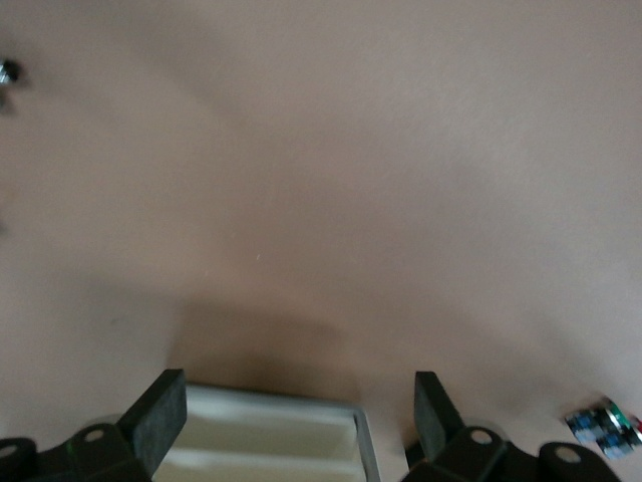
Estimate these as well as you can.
- lateral delta fingertips to the drawer near 281,437
Roughly is fine.
- Compared with the fingertips, the drawer near 281,437 sits off to the side by 5 centimetres left.
- how far forward along the tool axis is the drawer near 281,437 relative to the finger tips
Roughly is fine.
- The forward offset of the drawer near 281,437 from the gripper's fingertips along the tool axis is 36 centimetres.
- wrist cam: the drawer near 281,437 above or below the jaws' center line, how far
Roughly is fine.
- In the gripper's frame, the drawer near 281,437 sits relative to its pointing line, up or down, at 24 centimetres down.
